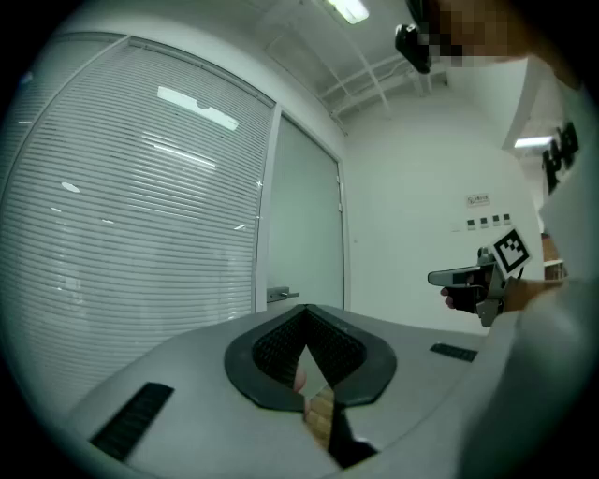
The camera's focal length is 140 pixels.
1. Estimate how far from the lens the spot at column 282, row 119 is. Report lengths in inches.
approximately 36.4 inches
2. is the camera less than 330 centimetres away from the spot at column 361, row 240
yes
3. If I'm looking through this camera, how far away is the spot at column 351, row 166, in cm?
approximately 155.9 centimetres
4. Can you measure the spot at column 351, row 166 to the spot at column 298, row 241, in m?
approximately 1.289 metres
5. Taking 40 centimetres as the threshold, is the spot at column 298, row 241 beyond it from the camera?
yes
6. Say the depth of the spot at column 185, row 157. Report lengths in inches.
approximately 17.4 inches
